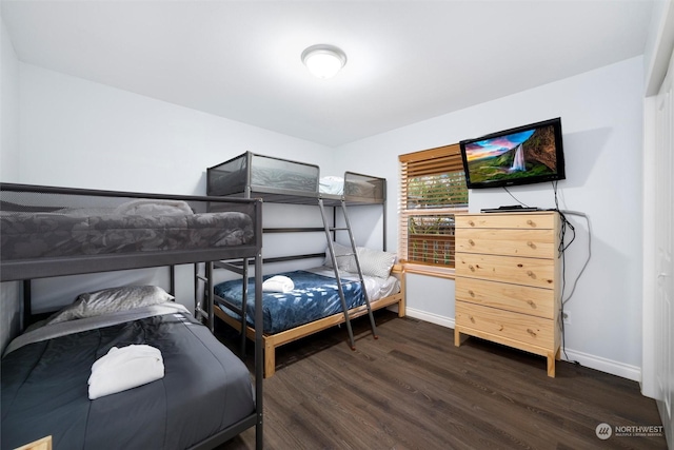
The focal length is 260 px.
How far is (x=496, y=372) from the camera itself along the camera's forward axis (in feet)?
6.70

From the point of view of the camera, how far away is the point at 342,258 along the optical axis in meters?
3.65

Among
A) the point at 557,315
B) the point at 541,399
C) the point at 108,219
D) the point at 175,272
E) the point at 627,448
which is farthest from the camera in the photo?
the point at 175,272

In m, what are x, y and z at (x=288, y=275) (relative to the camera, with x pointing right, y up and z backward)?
(-0.60, -0.62, -3.23)

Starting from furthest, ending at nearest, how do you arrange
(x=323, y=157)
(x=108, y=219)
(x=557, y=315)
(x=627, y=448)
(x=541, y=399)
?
(x=323, y=157) → (x=557, y=315) → (x=541, y=399) → (x=627, y=448) → (x=108, y=219)

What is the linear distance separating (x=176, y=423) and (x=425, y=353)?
1946 millimetres

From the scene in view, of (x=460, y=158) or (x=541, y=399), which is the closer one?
(x=541, y=399)

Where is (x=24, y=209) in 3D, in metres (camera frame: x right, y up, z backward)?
(-1.05, 0.05, -0.88)

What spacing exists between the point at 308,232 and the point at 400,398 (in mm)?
2448

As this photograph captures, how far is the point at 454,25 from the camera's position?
162cm

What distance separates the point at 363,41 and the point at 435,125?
1.61 metres

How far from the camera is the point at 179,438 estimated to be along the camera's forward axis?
108cm

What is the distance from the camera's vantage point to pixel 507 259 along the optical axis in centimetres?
217

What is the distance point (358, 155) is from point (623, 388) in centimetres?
341

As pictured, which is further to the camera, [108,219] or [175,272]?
[175,272]

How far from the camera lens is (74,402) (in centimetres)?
103

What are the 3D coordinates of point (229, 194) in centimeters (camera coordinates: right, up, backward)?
(-107, 30, -261)

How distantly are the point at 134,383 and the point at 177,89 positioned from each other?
2.34 metres

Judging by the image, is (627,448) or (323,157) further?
(323,157)

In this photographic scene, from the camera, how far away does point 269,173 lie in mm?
2410

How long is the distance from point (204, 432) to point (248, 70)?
2.32 meters

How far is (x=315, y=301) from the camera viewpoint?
2.36 meters

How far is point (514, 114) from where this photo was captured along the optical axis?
8.16 feet
